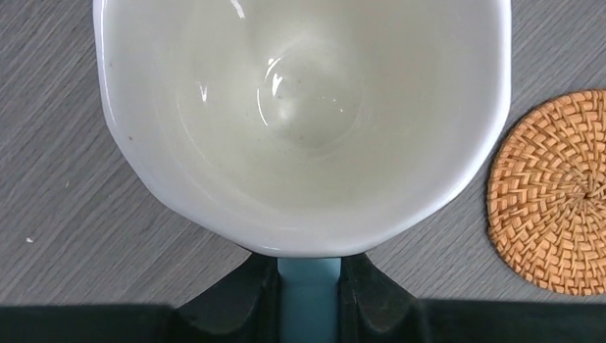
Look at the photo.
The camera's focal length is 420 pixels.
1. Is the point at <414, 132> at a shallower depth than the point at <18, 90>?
Yes
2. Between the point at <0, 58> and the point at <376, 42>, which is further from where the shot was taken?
The point at <0, 58>
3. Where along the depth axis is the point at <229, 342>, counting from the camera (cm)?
6.4cm
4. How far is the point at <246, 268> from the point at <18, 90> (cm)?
18.0cm
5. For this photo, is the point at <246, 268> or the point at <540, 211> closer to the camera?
The point at <246, 268>
